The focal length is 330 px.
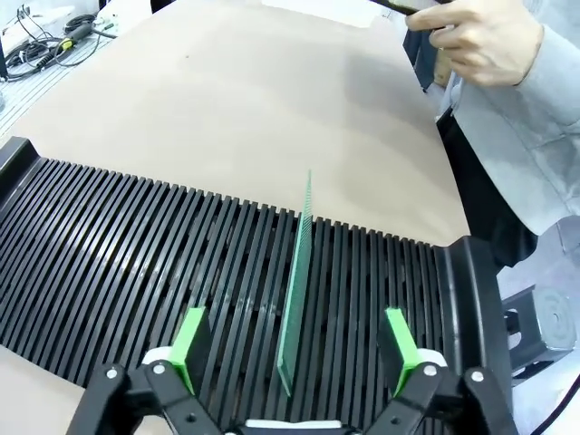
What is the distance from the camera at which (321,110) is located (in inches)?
16.42

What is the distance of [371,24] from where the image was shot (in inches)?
29.84

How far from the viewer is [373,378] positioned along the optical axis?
19.8 centimetres

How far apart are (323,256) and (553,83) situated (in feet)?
0.87

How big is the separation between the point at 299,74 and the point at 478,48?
30.8 centimetres

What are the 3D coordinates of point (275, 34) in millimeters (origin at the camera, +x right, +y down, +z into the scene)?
(-28, -381, 571)

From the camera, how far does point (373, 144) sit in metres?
0.39

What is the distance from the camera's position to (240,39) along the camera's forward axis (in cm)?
53.4

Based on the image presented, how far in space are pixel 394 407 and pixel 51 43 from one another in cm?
120.4

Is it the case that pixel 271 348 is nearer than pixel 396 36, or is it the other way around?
pixel 271 348

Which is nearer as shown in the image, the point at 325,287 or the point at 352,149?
the point at 325,287

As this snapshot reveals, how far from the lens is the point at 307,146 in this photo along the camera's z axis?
0.36 metres

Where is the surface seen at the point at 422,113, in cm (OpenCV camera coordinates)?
(21.7, -18.2, 47.5)

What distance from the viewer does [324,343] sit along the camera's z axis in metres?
0.21

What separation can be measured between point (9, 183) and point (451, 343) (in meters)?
0.41

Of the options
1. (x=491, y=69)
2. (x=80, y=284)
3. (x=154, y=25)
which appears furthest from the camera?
(x=154, y=25)

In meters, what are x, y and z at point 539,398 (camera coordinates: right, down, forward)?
(1.153, 0.794, 1.008)

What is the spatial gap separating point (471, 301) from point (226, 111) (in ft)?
1.10

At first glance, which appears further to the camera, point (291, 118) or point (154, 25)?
point (154, 25)

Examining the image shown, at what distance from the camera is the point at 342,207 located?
31.5 centimetres

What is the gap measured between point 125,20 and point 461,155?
0.97 m

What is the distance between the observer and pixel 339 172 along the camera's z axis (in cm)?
34.5

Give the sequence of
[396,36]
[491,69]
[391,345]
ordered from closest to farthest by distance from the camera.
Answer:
[391,345] < [491,69] < [396,36]
